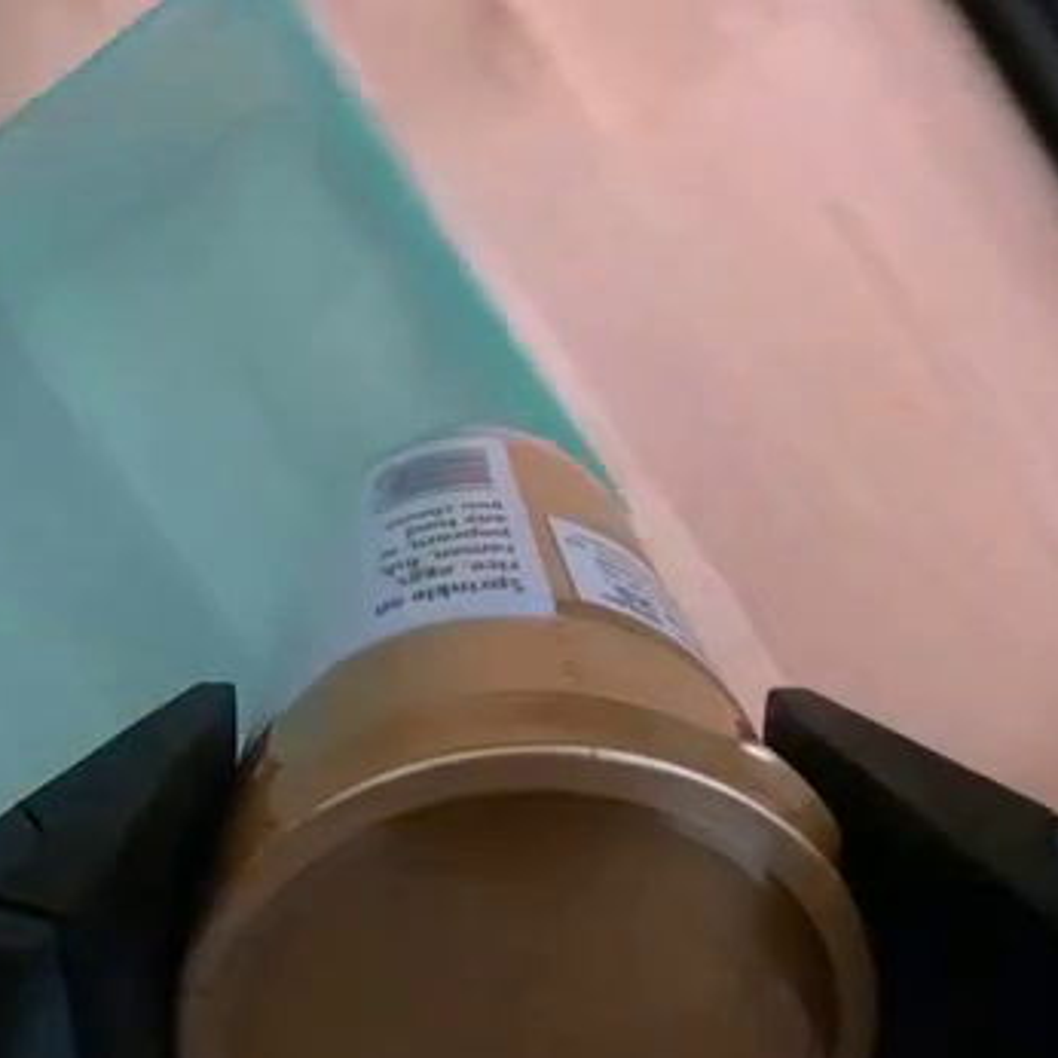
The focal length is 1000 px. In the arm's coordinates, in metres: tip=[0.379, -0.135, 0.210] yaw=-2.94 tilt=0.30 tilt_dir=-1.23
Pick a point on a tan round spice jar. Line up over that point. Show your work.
Tan round spice jar: pixel (536, 918)
Where the gripper would land: (512, 723)
Error right in the picture: about 0.000 m
Error up in the picture: about -0.008 m
Picture right, in the arm's axes = (cos(yaw), sin(yaw)) = (cos(-2.94), sin(-2.94)) = (-0.980, -0.200)
Picture up, in the arm's axes = (-sin(yaw), cos(yaw)) = (0.200, -0.980)
Move = error right * picture right + error up * picture up = 0.000 * (-0.980, -0.200) + (-0.008) * (0.200, -0.980) = (-0.002, 0.008) m
Target = tip + move = (0.379, -0.135) + (-0.002, 0.008) = (0.377, -0.127) m
Length of the move = sqrt((-0.002)^2 + 0.008^2) = 0.008 m
Already lined up (within 0.02 m)? 0.008 < 0.02, so yes
